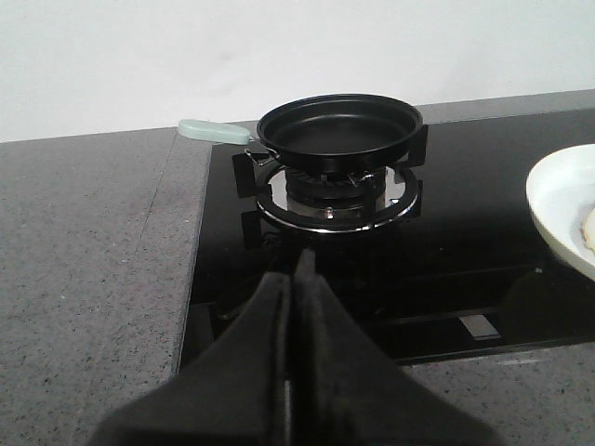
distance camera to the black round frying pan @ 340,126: 525 millimetres
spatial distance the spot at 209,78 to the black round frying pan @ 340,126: 283 millimetres
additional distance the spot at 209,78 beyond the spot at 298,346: 606 millimetres
